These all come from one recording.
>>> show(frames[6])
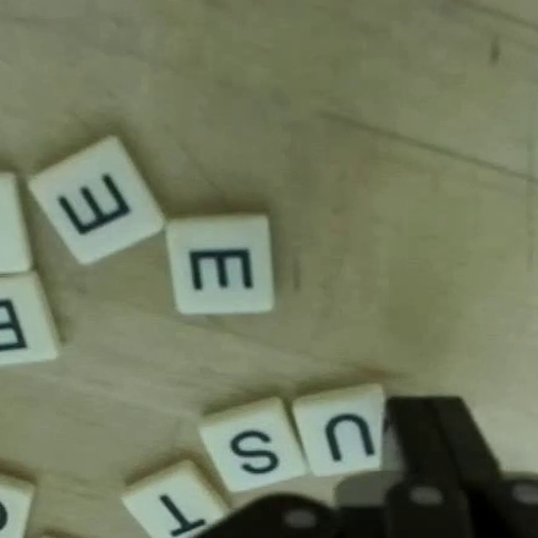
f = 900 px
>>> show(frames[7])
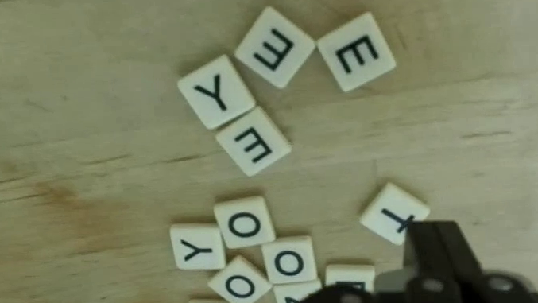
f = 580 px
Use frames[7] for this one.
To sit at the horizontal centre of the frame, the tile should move left.
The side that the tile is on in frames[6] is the left.
